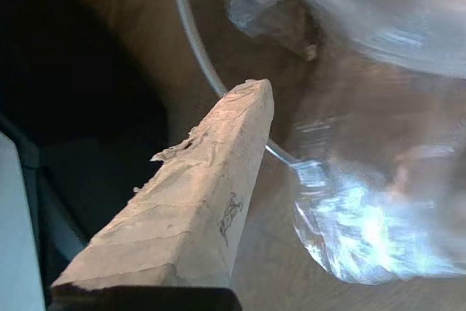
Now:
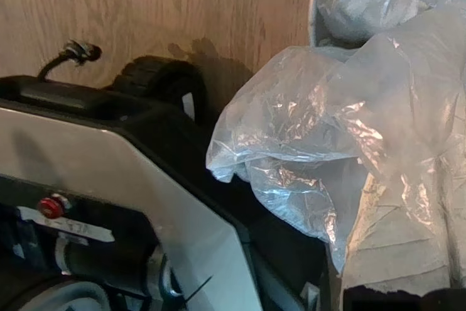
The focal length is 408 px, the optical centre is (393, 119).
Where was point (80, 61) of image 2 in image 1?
out of view
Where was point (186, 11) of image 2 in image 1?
out of view
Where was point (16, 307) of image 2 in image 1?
out of view
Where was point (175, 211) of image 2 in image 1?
out of view
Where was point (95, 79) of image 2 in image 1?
out of view
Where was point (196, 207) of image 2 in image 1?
out of view
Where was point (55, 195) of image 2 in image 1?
out of view
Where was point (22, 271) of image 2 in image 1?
out of view
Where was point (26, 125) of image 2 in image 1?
out of view
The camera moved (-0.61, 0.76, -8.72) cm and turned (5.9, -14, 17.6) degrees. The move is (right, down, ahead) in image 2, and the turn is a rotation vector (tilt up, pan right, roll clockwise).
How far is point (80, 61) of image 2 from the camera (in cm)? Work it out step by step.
In image 1: out of view, so can't triangulate
Depth by eye ≈ 53.5 cm
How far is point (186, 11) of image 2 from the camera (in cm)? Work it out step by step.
In image 1: out of view, so can't triangulate
Depth by eye ≈ 61.8 cm
